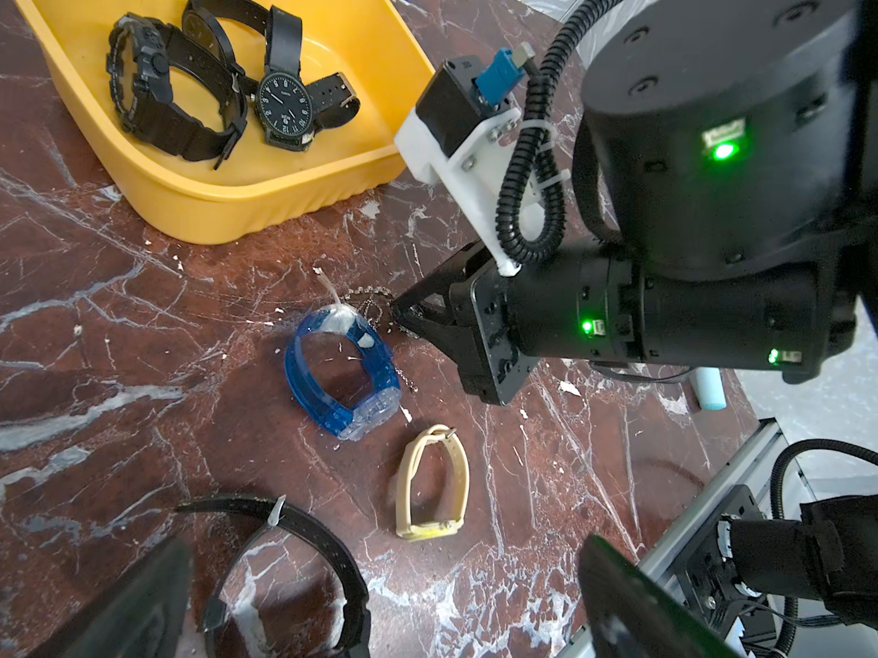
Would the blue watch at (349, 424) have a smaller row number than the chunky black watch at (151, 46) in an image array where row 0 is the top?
no
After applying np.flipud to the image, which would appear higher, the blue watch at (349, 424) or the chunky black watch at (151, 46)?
the blue watch
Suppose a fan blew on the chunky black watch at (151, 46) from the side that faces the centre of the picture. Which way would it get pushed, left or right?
left
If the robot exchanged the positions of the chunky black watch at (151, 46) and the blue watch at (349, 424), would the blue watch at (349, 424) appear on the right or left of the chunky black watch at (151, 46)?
left
